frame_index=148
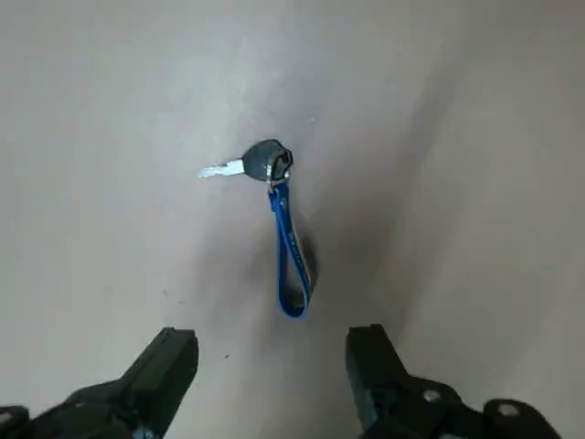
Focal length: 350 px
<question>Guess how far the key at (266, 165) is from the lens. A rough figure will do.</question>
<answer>The key at (266, 165) has a depth from the camera of 24 centimeters.</answer>
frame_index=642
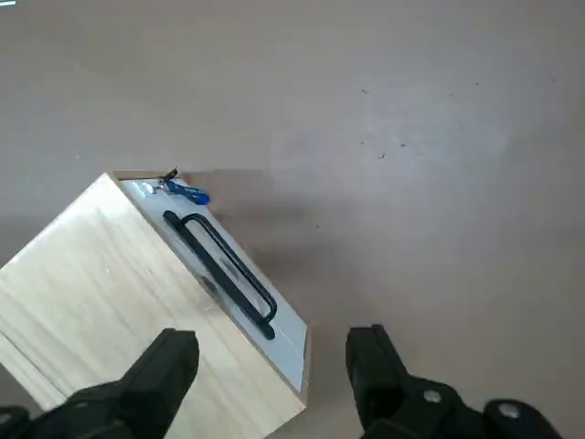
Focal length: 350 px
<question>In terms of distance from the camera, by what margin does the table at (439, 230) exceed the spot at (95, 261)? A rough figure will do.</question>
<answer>Relative to the camera, the table at (439, 230) is deeper than the spot at (95, 261) by 17 centimeters.</answer>
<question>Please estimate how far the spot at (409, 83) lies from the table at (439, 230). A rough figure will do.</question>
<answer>The straight-line distance between the spot at (409, 83) and the table at (439, 230) is 23 centimeters.</answer>
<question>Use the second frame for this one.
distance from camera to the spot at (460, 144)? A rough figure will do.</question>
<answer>The range from the camera to the spot at (460, 144) is 54 centimeters.</answer>
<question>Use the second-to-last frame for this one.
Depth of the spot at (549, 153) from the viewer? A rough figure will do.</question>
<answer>Judging by eye, the spot at (549, 153) is 25 centimeters from the camera.</answer>
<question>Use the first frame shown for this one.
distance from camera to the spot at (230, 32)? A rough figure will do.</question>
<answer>The spot at (230, 32) has a depth from the camera of 23 centimeters.</answer>
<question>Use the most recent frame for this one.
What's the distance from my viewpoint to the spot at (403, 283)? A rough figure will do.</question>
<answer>The spot at (403, 283) is at a depth of 58 centimeters.</answer>
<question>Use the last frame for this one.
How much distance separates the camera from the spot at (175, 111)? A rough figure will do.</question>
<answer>The distance from the camera to the spot at (175, 111) comes out to 57 centimeters.</answer>
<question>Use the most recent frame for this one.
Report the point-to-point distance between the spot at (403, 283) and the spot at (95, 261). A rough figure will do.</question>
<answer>The 3D distance between the spot at (403, 283) and the spot at (95, 261) comes to 45 centimeters.</answer>
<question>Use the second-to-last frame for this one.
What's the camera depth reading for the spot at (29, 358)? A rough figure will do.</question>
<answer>The distance from the camera to the spot at (29, 358) comes out to 27 centimeters.</answer>
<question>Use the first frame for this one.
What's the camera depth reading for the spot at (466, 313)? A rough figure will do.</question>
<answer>The distance from the camera to the spot at (466, 313) comes out to 28 centimeters.</answer>
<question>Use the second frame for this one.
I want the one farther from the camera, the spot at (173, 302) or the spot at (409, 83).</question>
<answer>In terms of distance to the camera, between the spot at (173, 302) and the spot at (409, 83) the larger belongs to the spot at (409, 83).</answer>
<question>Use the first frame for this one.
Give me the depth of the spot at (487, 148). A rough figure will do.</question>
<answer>The spot at (487, 148) sits 25 centimeters from the camera.</answer>
